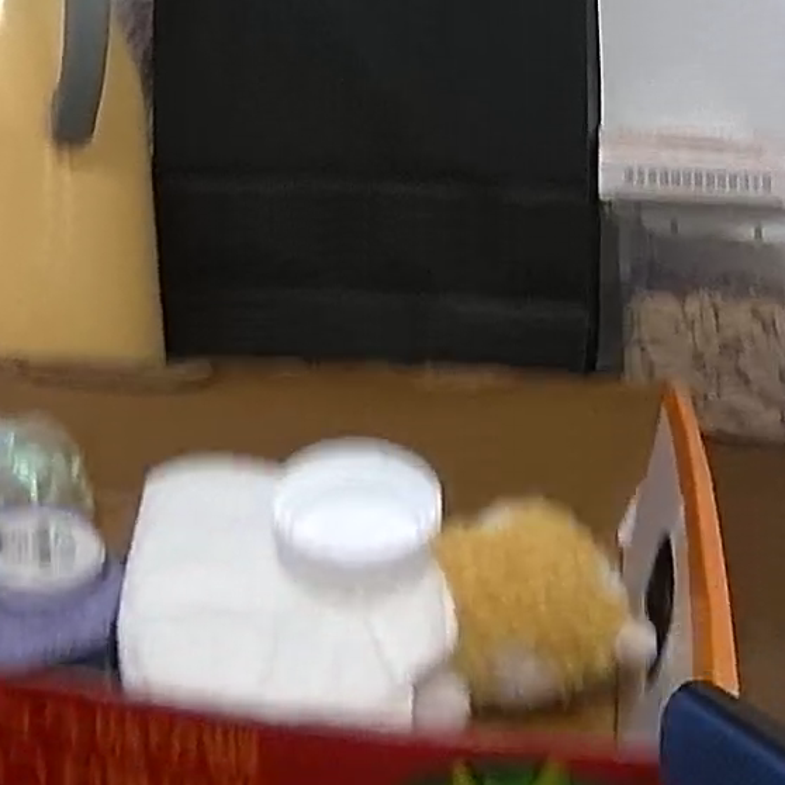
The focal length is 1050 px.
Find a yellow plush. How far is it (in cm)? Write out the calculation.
Position in the image: (543, 622)
Opposite edges: (495, 504), (570, 699)
Span in pixels = √((570 − 495)² + (699 − 504)²) = 209 px
Physical span ≈ 6.0 cm
Distance from the camera = focal length × physical span ÷ span in pixels = 1050 × 6.0 ÷ 209 = 30.1 cm
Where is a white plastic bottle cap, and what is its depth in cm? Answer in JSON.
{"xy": [51, 553], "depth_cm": 31.0}
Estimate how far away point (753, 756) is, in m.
0.103
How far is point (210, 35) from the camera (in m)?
0.569
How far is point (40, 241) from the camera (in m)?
0.480
